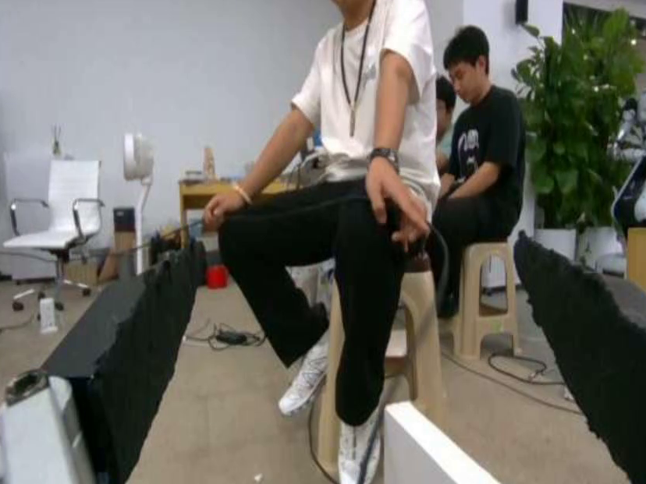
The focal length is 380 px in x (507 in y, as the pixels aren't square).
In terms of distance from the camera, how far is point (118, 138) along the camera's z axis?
4.164 metres

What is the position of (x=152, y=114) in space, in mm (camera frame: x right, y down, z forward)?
(-1867, -1058, 4239)

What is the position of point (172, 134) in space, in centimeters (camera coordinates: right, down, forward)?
(-166.5, -90.2, 428.8)

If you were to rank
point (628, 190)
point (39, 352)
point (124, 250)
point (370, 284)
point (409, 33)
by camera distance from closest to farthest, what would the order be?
point (370, 284), point (409, 33), point (39, 352), point (628, 190), point (124, 250)

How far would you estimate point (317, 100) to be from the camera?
1.275 meters

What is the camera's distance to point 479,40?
6.385ft

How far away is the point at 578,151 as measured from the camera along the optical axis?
121.17 inches

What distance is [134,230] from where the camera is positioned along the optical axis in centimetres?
390.8

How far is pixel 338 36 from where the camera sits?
1.205 m

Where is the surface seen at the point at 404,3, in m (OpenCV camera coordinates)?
(0.222, -0.483, 1.028)

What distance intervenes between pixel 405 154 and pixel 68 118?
166.09 inches

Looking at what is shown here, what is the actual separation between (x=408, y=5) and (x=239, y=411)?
114.9cm

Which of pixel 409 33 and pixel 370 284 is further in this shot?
pixel 409 33

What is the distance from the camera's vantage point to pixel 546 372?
1625 mm

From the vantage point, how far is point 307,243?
1.117m

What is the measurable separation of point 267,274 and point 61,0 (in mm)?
4234

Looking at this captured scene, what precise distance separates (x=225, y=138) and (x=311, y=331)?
360.1 centimetres

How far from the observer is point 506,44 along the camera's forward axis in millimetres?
3699

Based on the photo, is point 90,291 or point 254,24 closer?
point 90,291

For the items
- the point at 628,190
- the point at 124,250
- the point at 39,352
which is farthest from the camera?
the point at 124,250

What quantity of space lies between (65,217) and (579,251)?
4.389 meters

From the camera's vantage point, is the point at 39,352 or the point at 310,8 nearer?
the point at 39,352

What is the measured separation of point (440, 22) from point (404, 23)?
3.280 m
